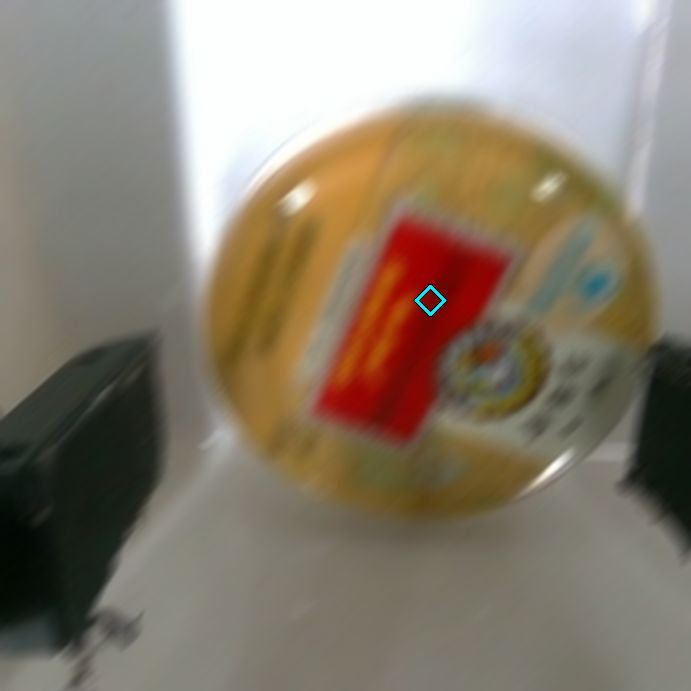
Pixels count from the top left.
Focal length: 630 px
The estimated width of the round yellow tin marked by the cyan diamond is 69 millimetres.
